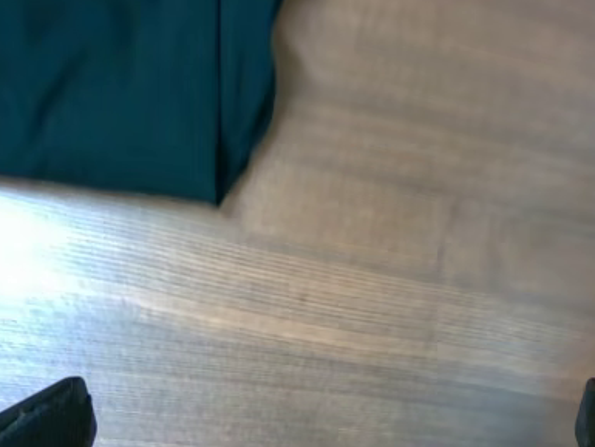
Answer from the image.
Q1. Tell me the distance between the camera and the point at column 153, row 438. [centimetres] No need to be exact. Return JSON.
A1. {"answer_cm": 24}

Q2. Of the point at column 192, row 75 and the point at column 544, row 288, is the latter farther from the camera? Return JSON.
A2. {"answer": true}

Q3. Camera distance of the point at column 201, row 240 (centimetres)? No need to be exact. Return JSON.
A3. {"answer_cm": 27}

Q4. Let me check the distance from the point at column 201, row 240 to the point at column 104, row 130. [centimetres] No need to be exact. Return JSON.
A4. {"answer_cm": 7}

